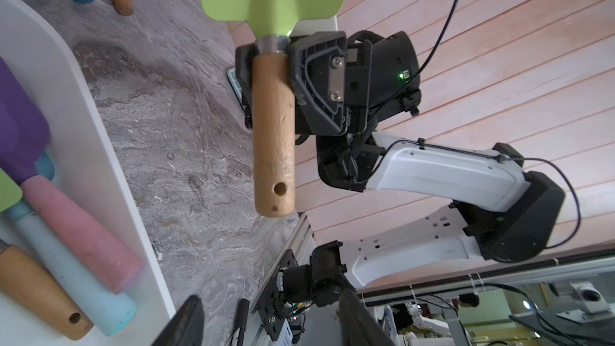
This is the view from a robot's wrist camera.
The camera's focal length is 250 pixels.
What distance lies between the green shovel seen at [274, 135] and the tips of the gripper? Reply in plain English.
About 2.8 inches.
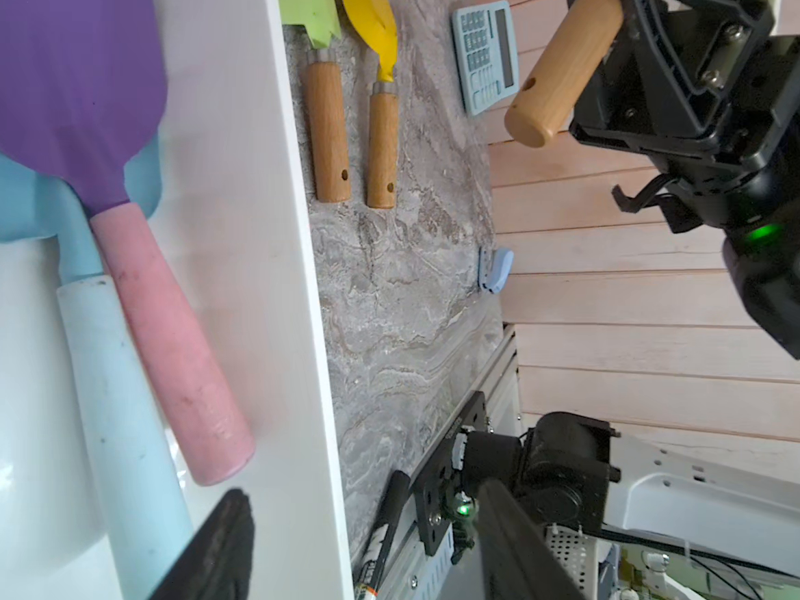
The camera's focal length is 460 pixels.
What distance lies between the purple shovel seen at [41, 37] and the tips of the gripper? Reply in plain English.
About 6.3 inches.
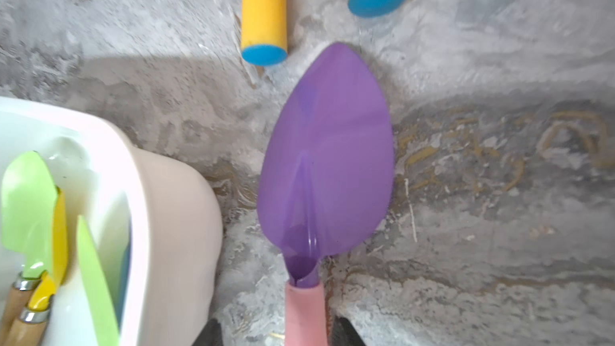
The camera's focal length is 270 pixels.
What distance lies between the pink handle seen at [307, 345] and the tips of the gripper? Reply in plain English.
About 0.9 inches.
